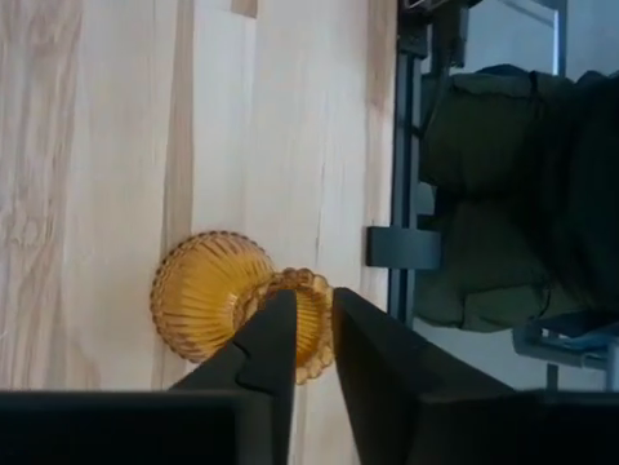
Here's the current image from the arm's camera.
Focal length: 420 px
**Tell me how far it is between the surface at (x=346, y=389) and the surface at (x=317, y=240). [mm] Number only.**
165

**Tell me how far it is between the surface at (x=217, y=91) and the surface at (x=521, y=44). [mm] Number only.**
1444

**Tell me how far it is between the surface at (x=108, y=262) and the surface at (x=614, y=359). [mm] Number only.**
810

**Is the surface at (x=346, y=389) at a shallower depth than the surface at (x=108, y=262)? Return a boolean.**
True

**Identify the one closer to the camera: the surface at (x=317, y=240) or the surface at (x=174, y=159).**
surface at (x=174, y=159)

